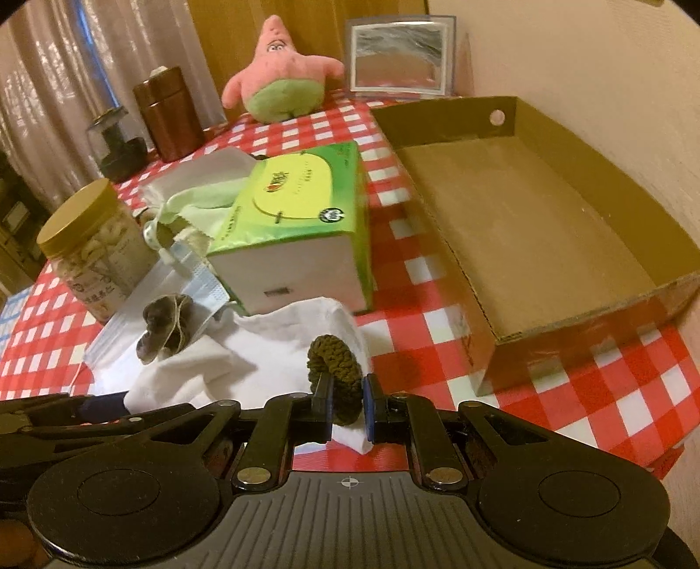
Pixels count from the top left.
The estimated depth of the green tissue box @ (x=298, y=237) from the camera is 185 millimetres.
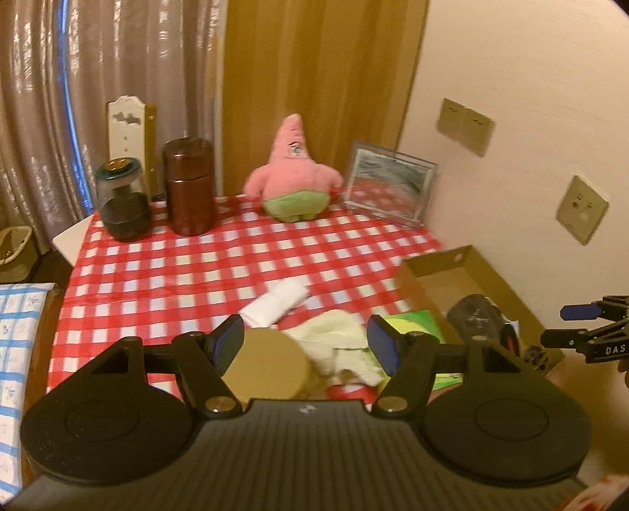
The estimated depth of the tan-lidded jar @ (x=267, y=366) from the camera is 276 millimetres.
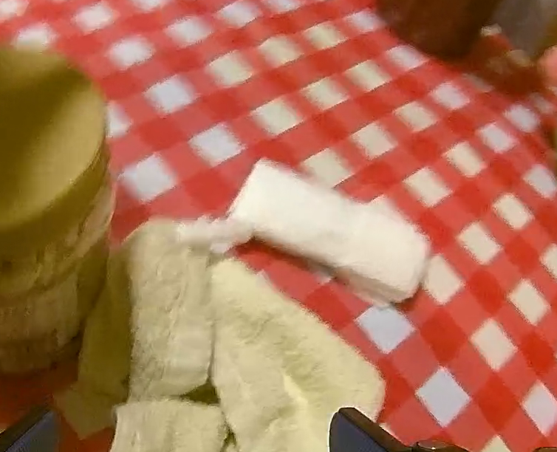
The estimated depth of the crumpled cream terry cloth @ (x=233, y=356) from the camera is 216 millimetres.
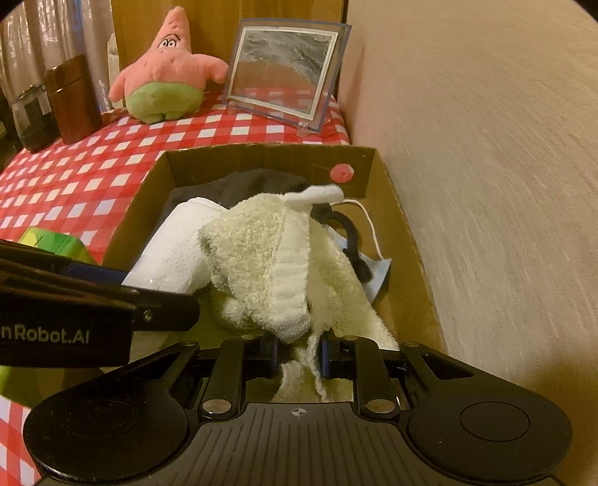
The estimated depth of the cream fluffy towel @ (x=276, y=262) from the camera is 120 millimetres.
